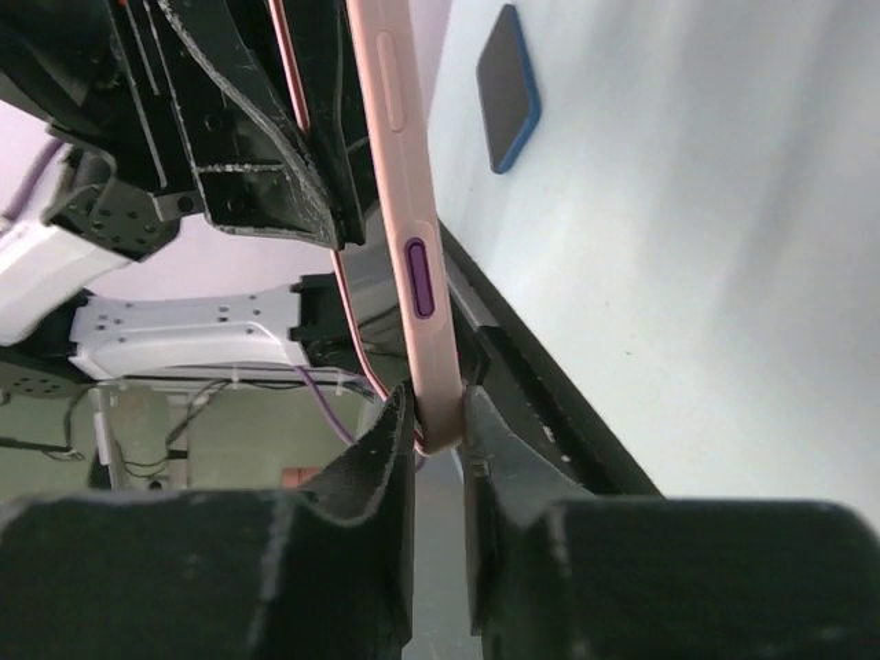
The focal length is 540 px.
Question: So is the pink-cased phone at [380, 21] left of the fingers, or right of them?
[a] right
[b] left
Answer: b

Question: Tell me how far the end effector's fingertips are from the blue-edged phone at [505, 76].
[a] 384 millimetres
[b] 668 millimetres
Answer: a

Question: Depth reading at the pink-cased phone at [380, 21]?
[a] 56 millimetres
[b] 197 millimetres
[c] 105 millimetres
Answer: c

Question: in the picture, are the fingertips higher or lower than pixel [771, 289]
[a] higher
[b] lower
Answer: b

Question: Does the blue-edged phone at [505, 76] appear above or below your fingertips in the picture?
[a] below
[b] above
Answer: b

